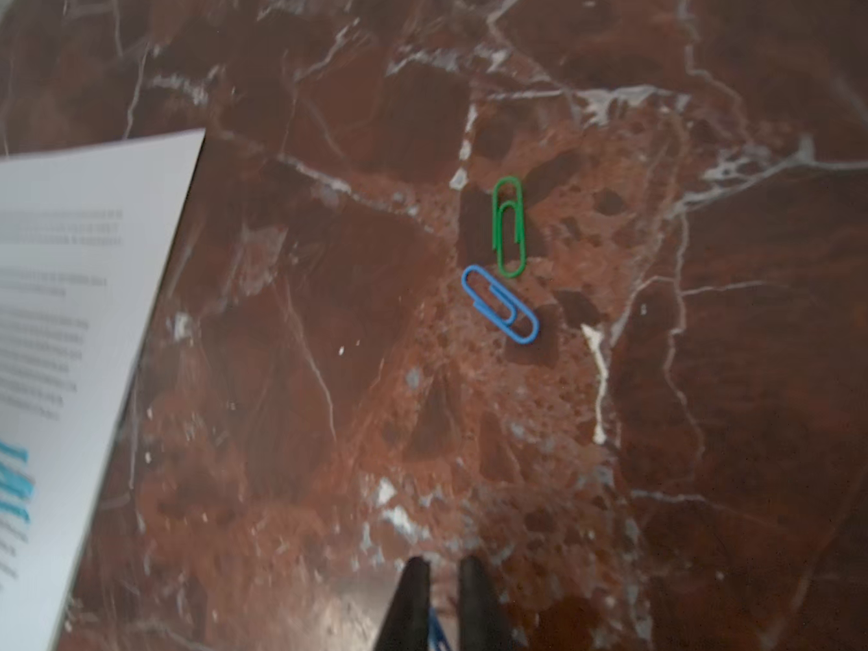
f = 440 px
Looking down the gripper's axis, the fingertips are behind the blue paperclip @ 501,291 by five centimetres.
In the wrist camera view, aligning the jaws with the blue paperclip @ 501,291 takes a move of two centimetres right and four centimetres up.
